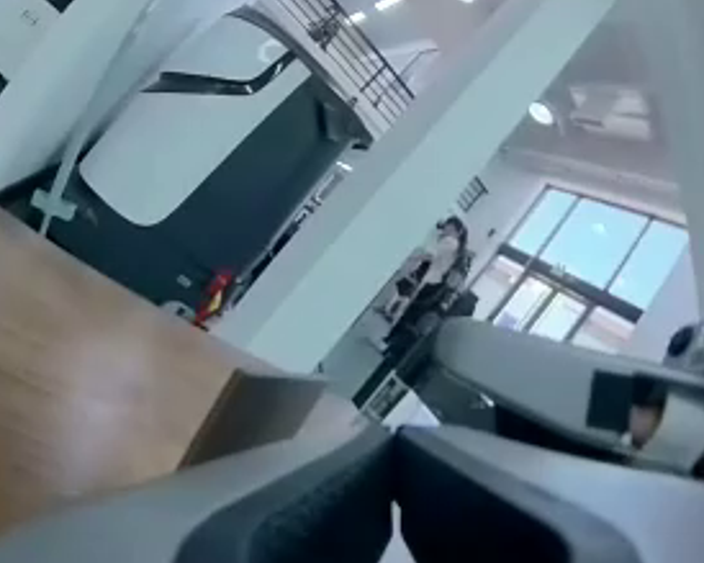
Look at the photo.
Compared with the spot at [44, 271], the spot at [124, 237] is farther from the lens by 80.0 centimetres.
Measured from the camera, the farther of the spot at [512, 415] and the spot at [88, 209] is the spot at [88, 209].
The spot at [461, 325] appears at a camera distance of 14.9 centimetres.
